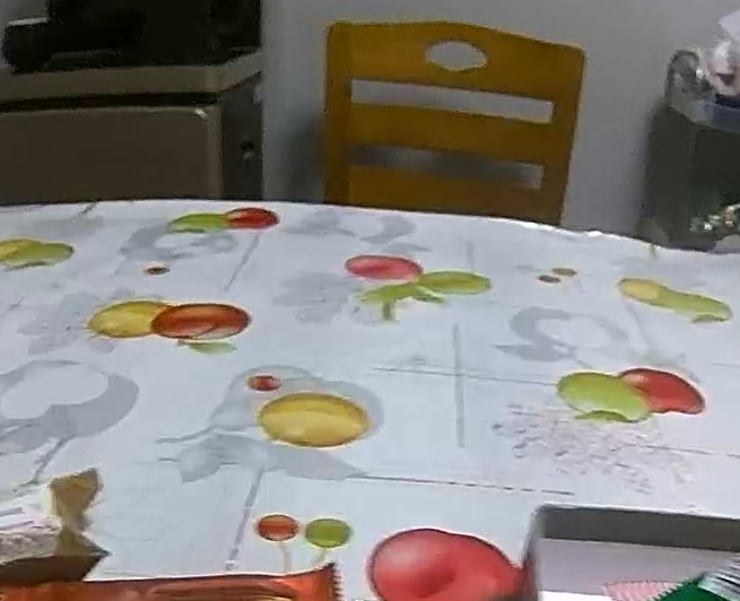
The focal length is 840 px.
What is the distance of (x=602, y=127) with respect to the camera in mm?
1514

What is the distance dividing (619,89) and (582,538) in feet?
4.417

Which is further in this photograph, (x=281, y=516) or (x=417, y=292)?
(x=417, y=292)

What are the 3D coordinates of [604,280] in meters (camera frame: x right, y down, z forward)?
(0.180, -0.021, 0.635)

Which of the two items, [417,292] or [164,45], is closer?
[417,292]

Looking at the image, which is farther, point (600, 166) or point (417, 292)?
point (600, 166)

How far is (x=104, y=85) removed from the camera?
4.037ft

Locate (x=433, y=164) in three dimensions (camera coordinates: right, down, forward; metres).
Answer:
(0.115, -0.248, 1.511)

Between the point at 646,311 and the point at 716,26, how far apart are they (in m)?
1.089

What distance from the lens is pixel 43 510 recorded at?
284mm

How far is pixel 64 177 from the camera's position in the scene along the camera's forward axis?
1.240 m

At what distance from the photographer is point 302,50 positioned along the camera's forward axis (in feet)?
4.983

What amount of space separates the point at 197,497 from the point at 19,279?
31.9 cm

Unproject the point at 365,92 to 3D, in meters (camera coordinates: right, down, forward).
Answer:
(-0.002, -0.373, 1.468)

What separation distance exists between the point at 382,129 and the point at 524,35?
0.334 meters

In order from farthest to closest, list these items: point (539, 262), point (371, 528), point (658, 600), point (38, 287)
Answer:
point (539, 262), point (38, 287), point (371, 528), point (658, 600)

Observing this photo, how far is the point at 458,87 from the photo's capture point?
139.9 cm

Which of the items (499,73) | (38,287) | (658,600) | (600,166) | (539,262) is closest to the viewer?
(658,600)

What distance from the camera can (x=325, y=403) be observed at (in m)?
0.427

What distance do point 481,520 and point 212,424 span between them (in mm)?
142

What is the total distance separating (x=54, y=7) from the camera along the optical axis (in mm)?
1437

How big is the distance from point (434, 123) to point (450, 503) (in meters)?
1.118

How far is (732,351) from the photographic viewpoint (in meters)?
0.530
